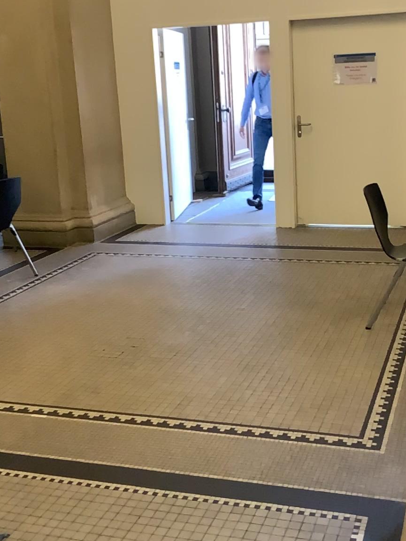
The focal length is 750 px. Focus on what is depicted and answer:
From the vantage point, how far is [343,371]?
384 cm

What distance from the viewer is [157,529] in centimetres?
265

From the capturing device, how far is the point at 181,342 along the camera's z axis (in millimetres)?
4418

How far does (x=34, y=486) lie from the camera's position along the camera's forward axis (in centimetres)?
298

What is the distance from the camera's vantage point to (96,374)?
4.03 metres

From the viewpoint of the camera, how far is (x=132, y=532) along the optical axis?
264 centimetres

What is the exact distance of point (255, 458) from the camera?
305 centimetres

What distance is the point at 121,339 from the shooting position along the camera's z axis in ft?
14.8

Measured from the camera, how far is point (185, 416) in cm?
348
